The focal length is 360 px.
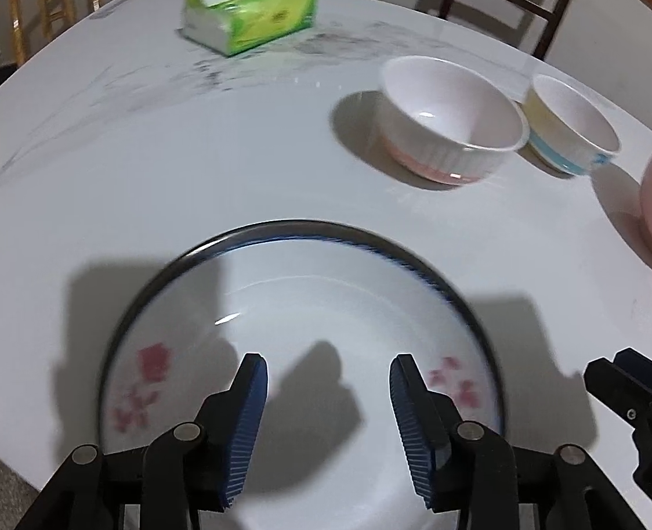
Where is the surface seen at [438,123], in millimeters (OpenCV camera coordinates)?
(96, -122, 280)

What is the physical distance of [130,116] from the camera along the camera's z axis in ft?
0.873

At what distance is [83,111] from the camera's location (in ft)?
0.878

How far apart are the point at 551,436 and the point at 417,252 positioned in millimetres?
151

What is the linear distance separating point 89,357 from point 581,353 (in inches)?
12.64

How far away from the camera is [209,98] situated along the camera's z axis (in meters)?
0.284

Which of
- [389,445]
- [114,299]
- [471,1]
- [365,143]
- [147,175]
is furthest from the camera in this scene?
[471,1]

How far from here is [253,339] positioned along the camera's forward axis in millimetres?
171

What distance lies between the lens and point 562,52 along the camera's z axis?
842 millimetres

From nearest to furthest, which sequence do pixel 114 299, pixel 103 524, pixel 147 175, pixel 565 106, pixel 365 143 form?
pixel 103 524 → pixel 114 299 → pixel 147 175 → pixel 365 143 → pixel 565 106

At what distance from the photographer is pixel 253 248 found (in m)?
0.165

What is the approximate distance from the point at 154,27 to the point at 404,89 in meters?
0.364

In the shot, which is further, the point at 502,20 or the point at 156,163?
the point at 502,20

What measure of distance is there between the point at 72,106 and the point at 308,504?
0.395 metres

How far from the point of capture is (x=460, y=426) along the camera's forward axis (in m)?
0.077

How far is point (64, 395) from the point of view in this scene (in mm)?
153

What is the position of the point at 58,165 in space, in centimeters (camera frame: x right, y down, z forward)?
(-22.7, -8.6, 23.2)

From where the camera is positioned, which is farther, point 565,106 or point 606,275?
point 565,106

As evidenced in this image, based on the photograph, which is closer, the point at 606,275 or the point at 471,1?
the point at 606,275

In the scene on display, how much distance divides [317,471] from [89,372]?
0.135 metres

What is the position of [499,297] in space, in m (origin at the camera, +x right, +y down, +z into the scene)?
(0.115, 0.021, 0.217)

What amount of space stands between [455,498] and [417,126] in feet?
0.644

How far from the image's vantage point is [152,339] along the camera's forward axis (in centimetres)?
14.5
